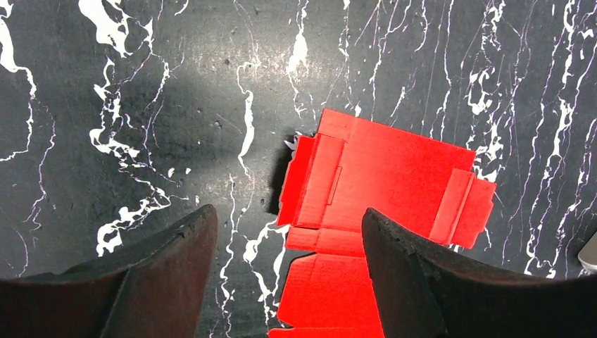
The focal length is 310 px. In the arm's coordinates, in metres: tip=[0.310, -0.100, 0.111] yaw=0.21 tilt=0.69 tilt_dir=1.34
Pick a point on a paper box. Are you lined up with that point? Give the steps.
Paper box: pixel (380, 190)
Going straight down, the gripper lands at: (249, 164)
Gap right in the picture ≈ 0.121 m
Gap up in the picture ≈ -0.033 m
Picture right, in the arm's axes = (cos(yaw), sin(yaw)) = (cos(0.21), sin(0.21)) = (0.978, 0.208)
Picture up, in the arm's axes = (-sin(yaw), cos(yaw)) = (-0.208, 0.978)
Move = gap right × picture right + gap up × picture up = 0.121 × (0.978, 0.208) + (-0.033) × (-0.208, 0.978) = (0.125, -0.007) m
New position = tip + move = (0.310, -0.100) + (0.125, -0.007) = (0.435, -0.107) m
Distance to move = √(0.125² + (-0.007)²) = 0.125 m
Lined up (within 0.02 m)? 0.125 ≥ 0.02, so no
